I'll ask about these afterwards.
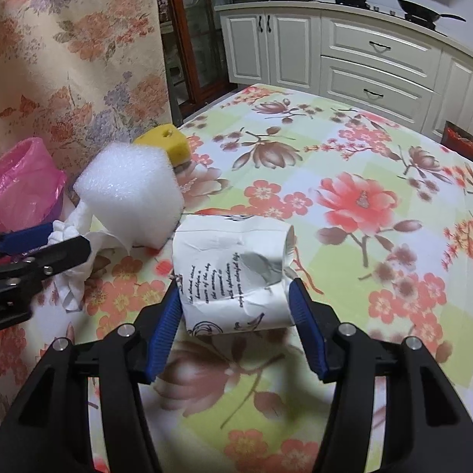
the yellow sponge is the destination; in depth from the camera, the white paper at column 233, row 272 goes farther
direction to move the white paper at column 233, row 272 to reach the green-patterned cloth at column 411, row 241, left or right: right
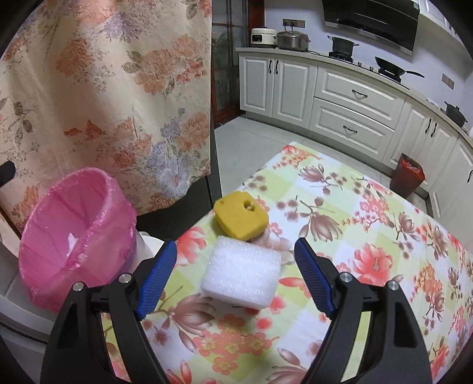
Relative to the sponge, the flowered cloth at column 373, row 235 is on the right in the image.
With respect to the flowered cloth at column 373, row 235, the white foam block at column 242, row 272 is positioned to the left in the frame.
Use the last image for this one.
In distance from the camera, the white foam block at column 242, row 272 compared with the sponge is closer.
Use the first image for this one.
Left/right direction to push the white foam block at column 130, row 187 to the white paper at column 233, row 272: right.
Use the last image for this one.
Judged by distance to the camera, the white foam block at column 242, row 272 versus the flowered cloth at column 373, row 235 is closer.
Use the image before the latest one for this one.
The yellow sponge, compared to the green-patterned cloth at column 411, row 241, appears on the left side in the image.
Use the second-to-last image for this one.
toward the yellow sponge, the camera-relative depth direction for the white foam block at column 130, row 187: farther
